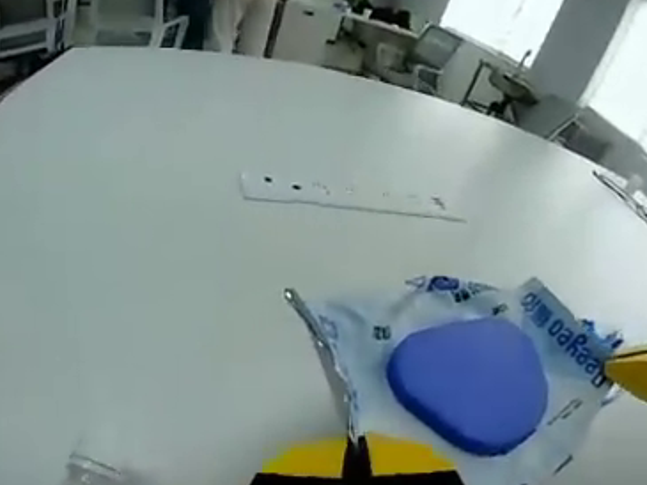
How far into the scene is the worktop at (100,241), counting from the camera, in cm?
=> roughly 28.7 cm
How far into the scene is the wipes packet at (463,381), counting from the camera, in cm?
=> roughly 14.8 cm
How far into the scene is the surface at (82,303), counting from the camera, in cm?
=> roughly 23.7 cm
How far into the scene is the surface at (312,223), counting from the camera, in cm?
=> roughly 38.1 cm
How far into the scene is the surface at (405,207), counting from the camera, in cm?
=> roughly 45.7 cm
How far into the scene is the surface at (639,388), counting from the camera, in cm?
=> roughly 14.9 cm
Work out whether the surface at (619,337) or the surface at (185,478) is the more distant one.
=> the surface at (619,337)
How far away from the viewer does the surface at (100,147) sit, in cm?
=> roughly 39.2 cm
